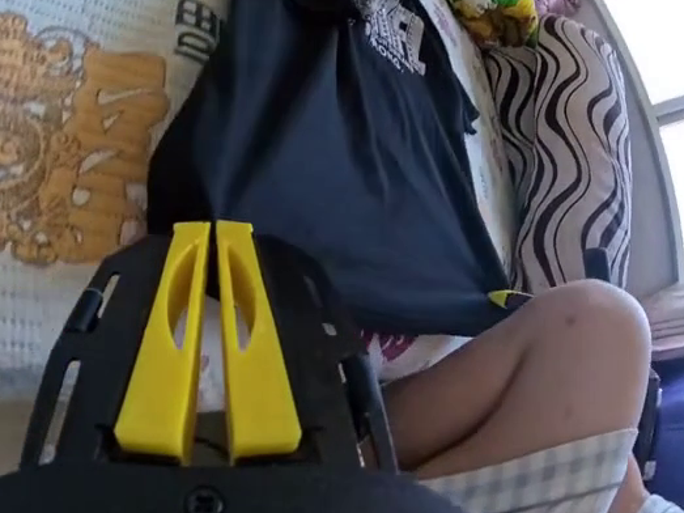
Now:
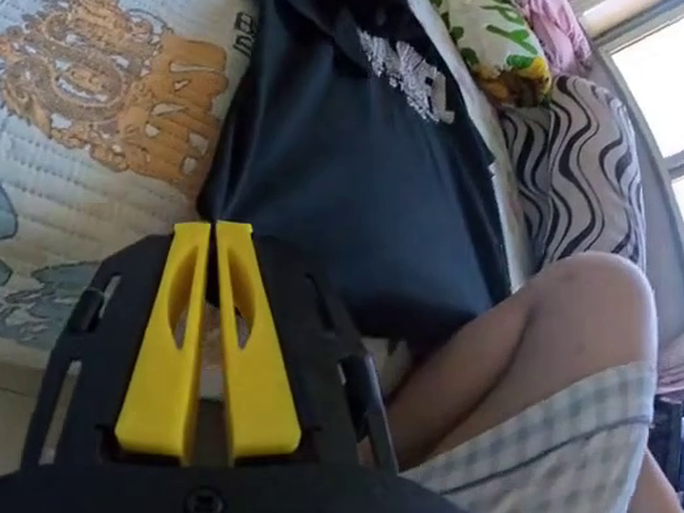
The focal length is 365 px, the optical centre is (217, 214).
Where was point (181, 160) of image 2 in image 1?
[118, 227]
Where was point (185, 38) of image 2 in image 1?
[114, 53]
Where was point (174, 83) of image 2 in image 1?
[103, 120]
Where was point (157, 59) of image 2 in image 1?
[81, 92]
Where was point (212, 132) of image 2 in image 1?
[150, 177]
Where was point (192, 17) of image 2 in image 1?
[122, 20]
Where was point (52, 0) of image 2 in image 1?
out of view
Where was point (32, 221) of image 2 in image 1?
out of view
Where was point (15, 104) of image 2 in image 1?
out of view
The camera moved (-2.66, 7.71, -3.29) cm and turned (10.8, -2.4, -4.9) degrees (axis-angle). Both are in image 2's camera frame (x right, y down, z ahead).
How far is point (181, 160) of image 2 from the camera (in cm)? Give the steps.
Match in image 1: (118, 227)
Lens distortion: small
With the camera's turn undone = (118, 227) rotated by (-10.8, 2.4, 4.9) degrees = (129, 289)
Shift in y = 289 − 160 = 129 px
Pixels from centre = 289 − 214 = 75 px
Depth = (focal length × move down − pixels from centre × move ahead) / shift = (365 × 7.71 − 75 × (-3.29)) / 129 = (2814.15 − (-246.75)) / 129 = 3060.9 / 129 = 23.7 cm
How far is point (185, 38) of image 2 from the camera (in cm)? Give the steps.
Match in image 1: (114, 53)
Lens distortion: too large to triangulate
Estimated depth ≈ 28.7 cm
